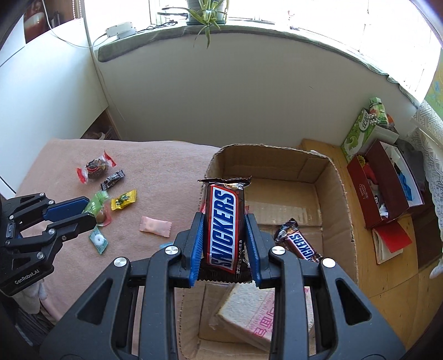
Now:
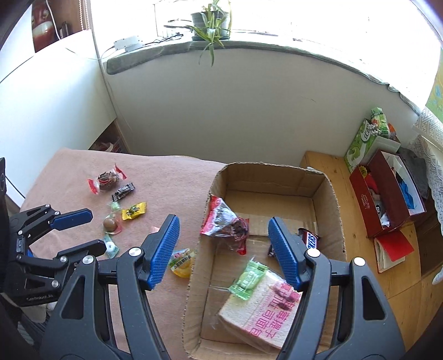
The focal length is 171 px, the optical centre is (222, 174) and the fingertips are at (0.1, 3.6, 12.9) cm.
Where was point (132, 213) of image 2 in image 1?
[122, 202]
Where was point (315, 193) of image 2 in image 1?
[318, 179]
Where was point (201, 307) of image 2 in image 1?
[198, 306]
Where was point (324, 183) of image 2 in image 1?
[327, 168]
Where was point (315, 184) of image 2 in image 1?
[318, 169]
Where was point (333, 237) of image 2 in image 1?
[339, 225]
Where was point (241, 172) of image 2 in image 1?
[238, 155]
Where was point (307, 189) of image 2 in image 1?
[309, 174]
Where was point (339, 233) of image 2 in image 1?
[346, 221]
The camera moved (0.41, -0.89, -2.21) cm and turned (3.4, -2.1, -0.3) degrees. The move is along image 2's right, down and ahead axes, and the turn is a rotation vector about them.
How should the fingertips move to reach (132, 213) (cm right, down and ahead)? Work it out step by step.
Match in image 1: (122, 202)
Lens distortion: too large to triangulate
Depth by eye ≈ 25.8 cm
Right of the camera ≈ -15.3 cm
Down from the camera ≈ 6.6 cm
Offset = (right, down, depth) − fingertips = (-15.3, 6.6, 25.8) − (0.1, 3.6, 12.9) = (-15.4, 3.0, 12.9) cm
Is that point where the fingertips would close? no
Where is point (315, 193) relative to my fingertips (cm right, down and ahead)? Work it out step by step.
Match in image 1: (318, 179)
Lens distortion: large, but it has little effect on this depth
Without the rotation = (318, 179) rotated by (-3.4, 2.1, 0.3) degrees = (327, 190)
Parallax in x = 327 − 315 = 12 px
Pixels from centre = 327 − 222 = 105 px
Depth = (focal length × move right − pixels from centre × move ahead) ÷ parallax = (171 × 0.41 − 105 × (-2.21)) ÷ 12 = (70.11 − (-232.05)) ÷ 12 = 302.16 ÷ 12 = 25.2 cm
Right of the camera ≈ 15.4 cm
Down from the camera ≈ 3.2 cm
Offset = (right, down, depth) − fingertips = (15.4, 3.2, 25.2) − (0.1, 3.6, 12.9) = (15.3, -0.4, 12.3) cm
Is that point where the fingertips would close? no
